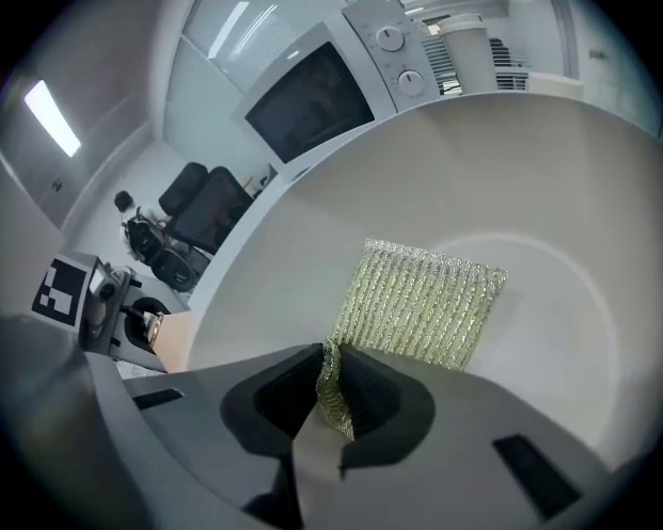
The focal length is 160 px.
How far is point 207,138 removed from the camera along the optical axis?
1383 millimetres

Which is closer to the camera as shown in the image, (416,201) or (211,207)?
(416,201)

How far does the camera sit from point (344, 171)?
10.3 cm

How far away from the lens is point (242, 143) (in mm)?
1369

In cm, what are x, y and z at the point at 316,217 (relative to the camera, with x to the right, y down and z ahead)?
(-1.1, -3.4, 11.1)

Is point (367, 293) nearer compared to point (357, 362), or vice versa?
point (357, 362)

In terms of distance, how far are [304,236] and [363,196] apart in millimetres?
51

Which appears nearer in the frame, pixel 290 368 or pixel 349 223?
pixel 290 368

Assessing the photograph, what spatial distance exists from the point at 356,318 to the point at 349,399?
0.184 ft

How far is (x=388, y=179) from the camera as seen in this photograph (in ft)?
0.352

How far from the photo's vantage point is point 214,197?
2.754 ft

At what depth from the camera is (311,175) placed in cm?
10.2

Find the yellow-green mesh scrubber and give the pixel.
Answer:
(419,306)

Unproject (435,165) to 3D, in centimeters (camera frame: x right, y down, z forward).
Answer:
(7.7, -7.4, 9.7)

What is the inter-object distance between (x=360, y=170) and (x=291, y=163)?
15.18 inches

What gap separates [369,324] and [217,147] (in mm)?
2482

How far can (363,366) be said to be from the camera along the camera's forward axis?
7.7 centimetres

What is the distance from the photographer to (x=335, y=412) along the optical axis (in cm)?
9.7
